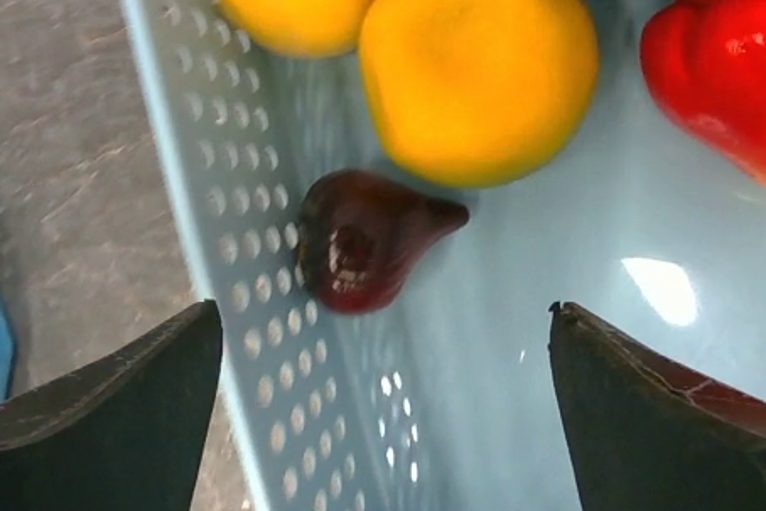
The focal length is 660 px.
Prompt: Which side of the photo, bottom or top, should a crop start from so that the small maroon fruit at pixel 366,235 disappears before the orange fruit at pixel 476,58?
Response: Bottom

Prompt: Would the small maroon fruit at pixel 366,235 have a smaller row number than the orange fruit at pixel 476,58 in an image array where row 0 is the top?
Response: No

